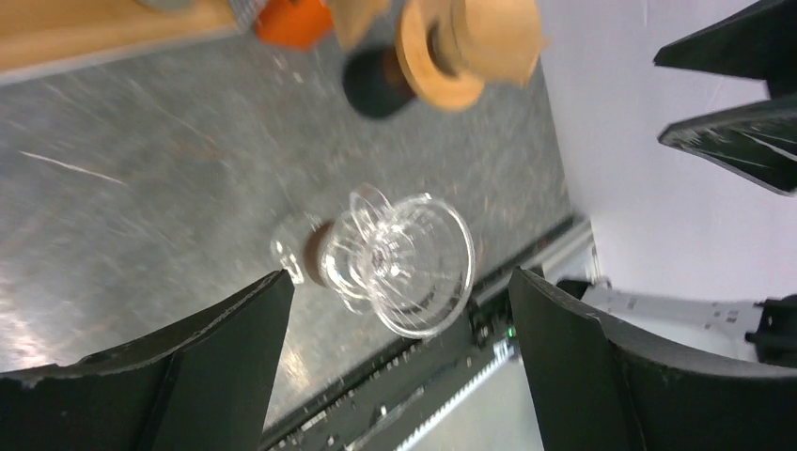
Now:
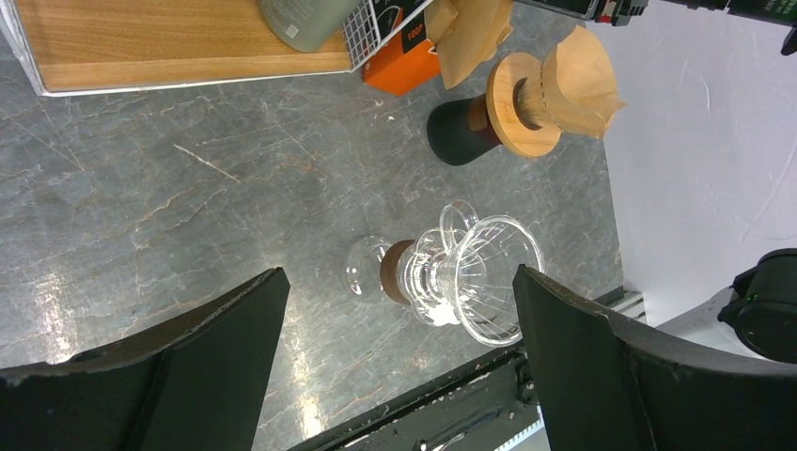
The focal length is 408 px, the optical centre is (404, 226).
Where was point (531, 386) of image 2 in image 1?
[486, 332]
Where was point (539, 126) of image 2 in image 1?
[458, 75]
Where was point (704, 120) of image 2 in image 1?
[642, 36]
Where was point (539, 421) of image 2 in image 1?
[497, 360]
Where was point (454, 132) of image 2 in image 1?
[371, 86]
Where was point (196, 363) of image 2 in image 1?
on the gripper
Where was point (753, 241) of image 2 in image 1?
[690, 160]
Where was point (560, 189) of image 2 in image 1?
[499, 127]
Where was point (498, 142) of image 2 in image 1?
[417, 96]
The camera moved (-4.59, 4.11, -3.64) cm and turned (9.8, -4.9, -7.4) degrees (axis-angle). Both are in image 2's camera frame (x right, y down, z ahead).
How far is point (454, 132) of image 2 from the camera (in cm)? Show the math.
Same point in image 1: (371, 86)
Lens distortion: small
Without the rotation = (371, 86) rotated by (-9.8, 4.9, 7.4) degrees = (420, 160)
Shift in x = 420 - 454 = -34 px
Pixels from centre = 420 - 404 = 16 px
Depth = (focal length · move right - pixels from centre · move ahead) / shift = (408 · (-4.59) - 16 · (-3.64)) / (-34) = (-1872.72 - (-58.24)) / (-34) = -1814.48 / (-34) = 53.4 cm
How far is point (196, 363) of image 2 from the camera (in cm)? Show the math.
Same point in image 1: it moves with the camera, so can't triangulate
Estimated depth ≈ 8.4 cm
